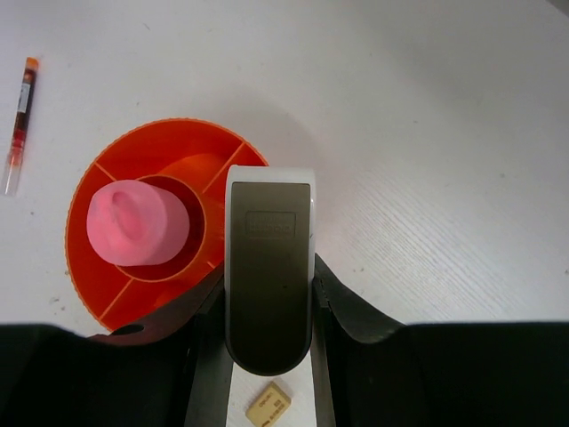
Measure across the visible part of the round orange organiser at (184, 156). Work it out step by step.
Real size ~ 14.4 cm
Opposite edges: (74, 285), (240, 137)
Apparent size = sqrt((240 - 74)**2 + (285 - 137)**2) = 222 px
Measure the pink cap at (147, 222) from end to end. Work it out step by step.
Real size ~ 4.8 cm
Opposite edges: (86, 222), (188, 222)
Apparent size = 188 - 86 = 102 px
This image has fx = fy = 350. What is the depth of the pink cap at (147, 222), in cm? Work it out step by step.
Depth = focal length * real size / apparent size = 350 * 4.8 / 102 = 16.5 cm
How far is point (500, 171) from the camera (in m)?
0.298
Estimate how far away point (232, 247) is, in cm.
10.8
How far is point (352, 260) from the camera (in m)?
0.301
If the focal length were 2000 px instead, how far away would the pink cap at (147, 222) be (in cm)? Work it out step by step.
Depth = focal length * real size / apparent size = 2000 * 4.8 / 102 = 94.1 cm
